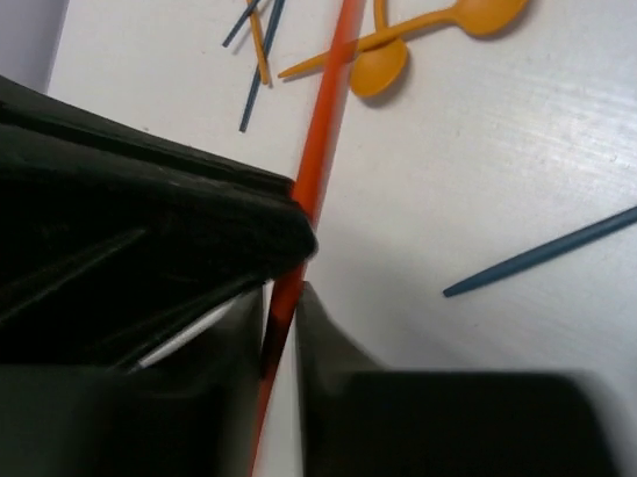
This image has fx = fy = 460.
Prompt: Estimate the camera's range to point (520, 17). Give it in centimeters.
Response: Point (520, 17) has a depth from the camera of 25.1 centimeters.

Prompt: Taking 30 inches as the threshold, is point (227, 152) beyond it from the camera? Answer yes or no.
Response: no

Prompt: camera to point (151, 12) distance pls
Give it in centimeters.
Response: In this image, the depth of point (151, 12) is roughly 45.1 centimeters.

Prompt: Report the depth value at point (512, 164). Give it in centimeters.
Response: In camera coordinates, point (512, 164) has a depth of 25.0 centimeters.

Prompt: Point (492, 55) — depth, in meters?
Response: Looking through the camera, point (492, 55) is about 0.259 meters away.

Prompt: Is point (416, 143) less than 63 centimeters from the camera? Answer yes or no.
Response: yes

